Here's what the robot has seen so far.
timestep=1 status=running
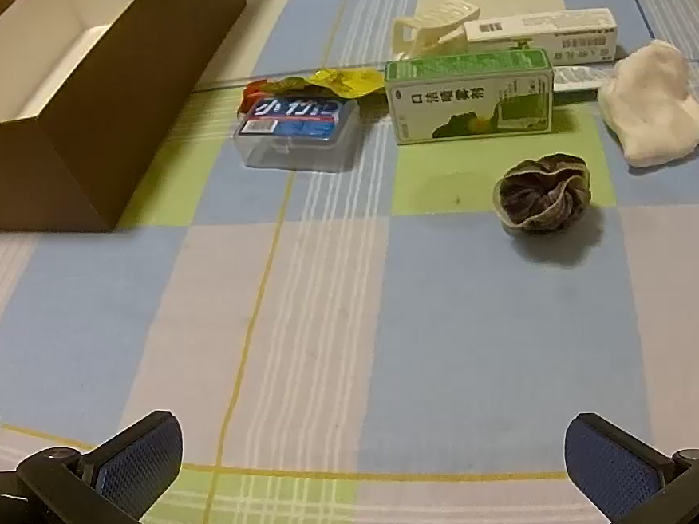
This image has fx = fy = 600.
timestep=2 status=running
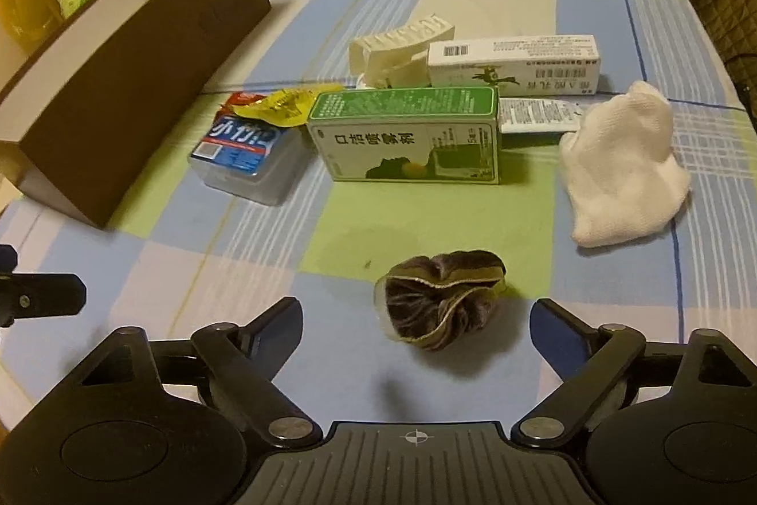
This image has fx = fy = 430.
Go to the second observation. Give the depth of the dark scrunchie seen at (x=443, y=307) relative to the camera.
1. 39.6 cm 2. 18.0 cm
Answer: 2.
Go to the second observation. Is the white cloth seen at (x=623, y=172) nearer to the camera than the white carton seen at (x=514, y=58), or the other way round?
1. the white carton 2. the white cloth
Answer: 2.
